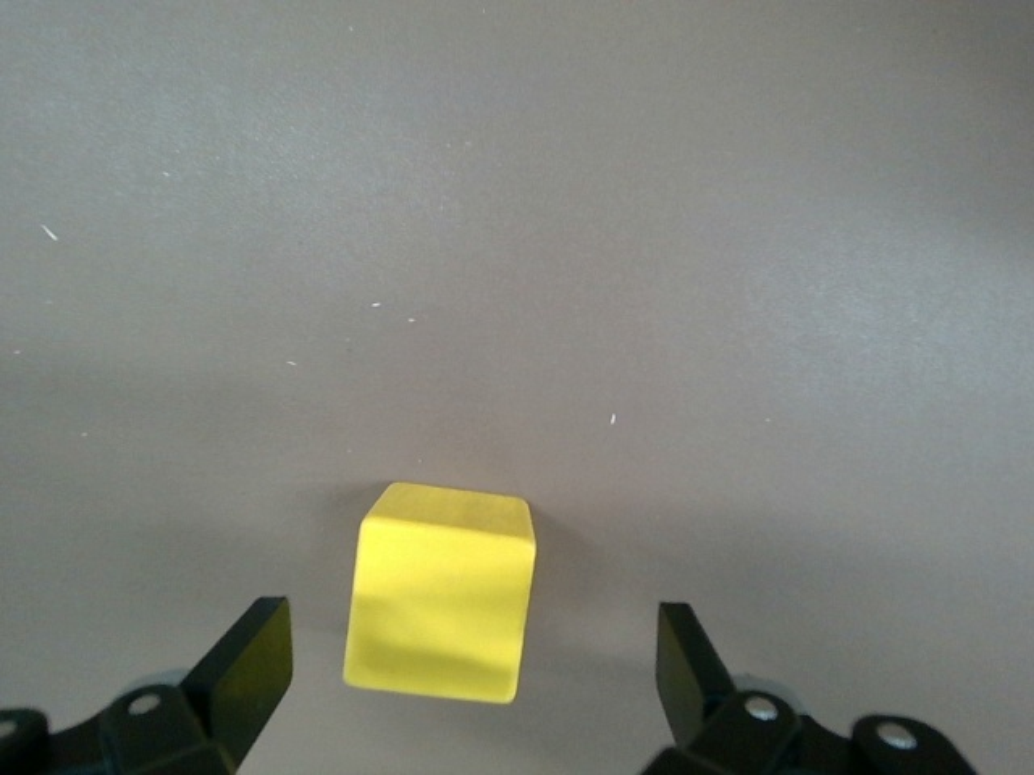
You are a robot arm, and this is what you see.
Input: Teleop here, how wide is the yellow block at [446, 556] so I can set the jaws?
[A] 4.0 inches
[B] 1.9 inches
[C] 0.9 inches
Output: B
